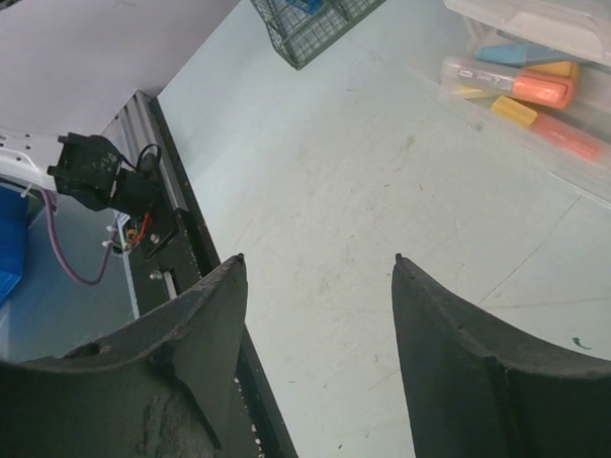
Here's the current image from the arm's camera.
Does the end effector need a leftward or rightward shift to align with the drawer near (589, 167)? right
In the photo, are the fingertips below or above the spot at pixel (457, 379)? above
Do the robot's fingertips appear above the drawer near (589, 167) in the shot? no
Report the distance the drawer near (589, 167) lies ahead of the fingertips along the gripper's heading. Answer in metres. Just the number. 0.153
